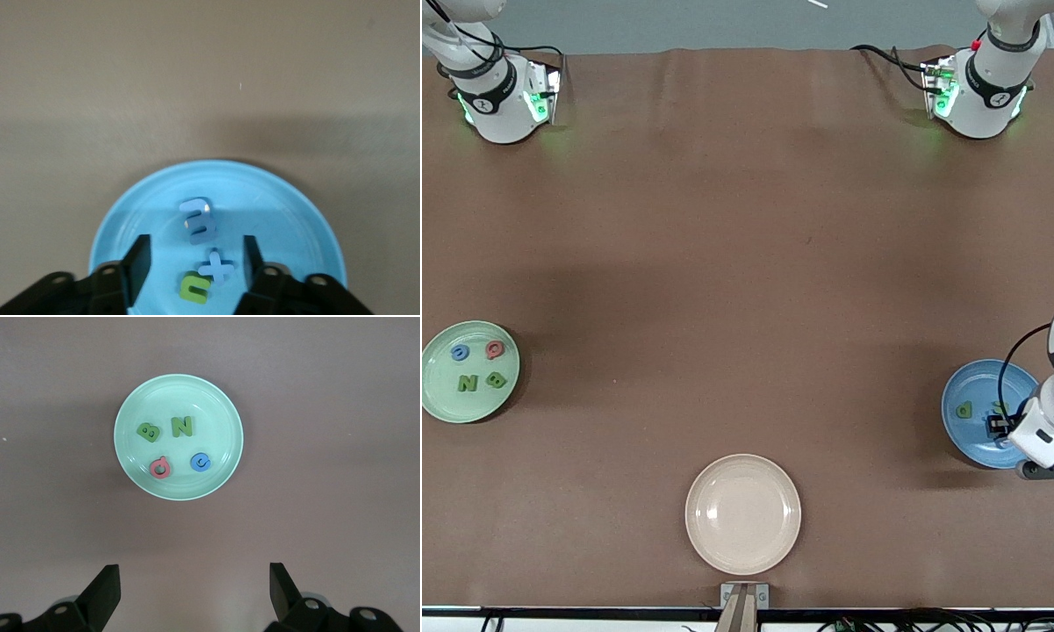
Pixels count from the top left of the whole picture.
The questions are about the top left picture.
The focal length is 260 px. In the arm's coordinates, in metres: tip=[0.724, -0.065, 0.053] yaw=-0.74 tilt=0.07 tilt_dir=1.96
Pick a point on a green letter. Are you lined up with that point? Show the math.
Green letter: at (195, 289)
Spot straight below the gripper: (203, 233)
Offset right in the image ≈ -0.008 m
Offset up in the image ≈ -0.052 m
Image right, in the arm's axes = (cos(yaw), sin(yaw)) = (cos(-0.74), sin(-0.74)) = (0.738, -0.674)
Image up, in the arm's axes = (-sin(yaw), cos(yaw)) = (0.674, 0.738)
Move = offset right × image right + offset up × image up = -0.008 × (0.738, -0.674) + (-0.052) × (0.674, 0.738) = (-0.041, -0.033) m
Target = tip + move = (0.724, -0.065) + (-0.041, -0.033) = (0.683, -0.098) m
Length of the move = √((-0.041)² + (-0.033)²) = 0.053 m
Lined up (within 0.02 m)? 0.053 ≥ 0.02, so no
